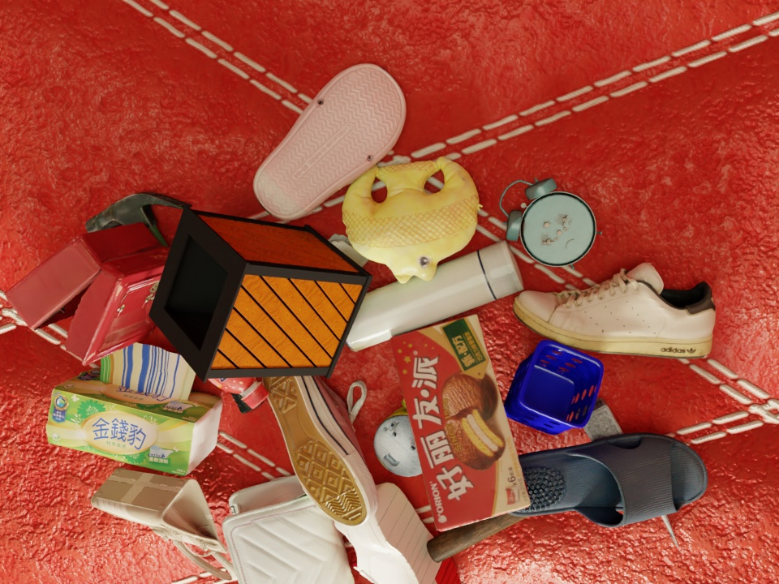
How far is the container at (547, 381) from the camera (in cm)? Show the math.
Opposite edges: (571, 348), (539, 430)
Physical span across the view ~ 10.6 cm
Span in the image = sqrt((571 - 539)**2 + (430 - 348)**2) = 88 px
Focal length ~ 740 px
Distance = focal length * physical span / span in the image = 740 * 10.6 / 88 = 89.1 cm
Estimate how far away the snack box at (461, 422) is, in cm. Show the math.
Opposite edges: (435, 325), (484, 520)
Physical span across the view ~ 24.0 cm
Span in the image = sqrt((484 - 435)**2 + (520 - 325)**2) = 201 px
Distance = focal length * physical span / span in the image = 740 * 24.0 / 201 = 88.4 cm
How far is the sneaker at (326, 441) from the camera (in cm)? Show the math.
Opposite edges: (297, 376), (352, 526)
Physical span across the view ~ 20.5 cm
Span in the image = sqrt((352 - 297)**2 + (526 - 376)**2) = 160 px
Distance = focal length * physical span / span in the image = 740 * 20.5 / 160 = 94.8 cm
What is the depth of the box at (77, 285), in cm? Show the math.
Opposite edges: (27, 326), (151, 233)
Physical span across the view ~ 18.3 cm
Span in the image = sqrt((151 - 27)**2 + (326 - 233)**2) = 155 px
Distance = focal length * physical span / span in the image = 740 * 18.3 / 155 = 87.4 cm
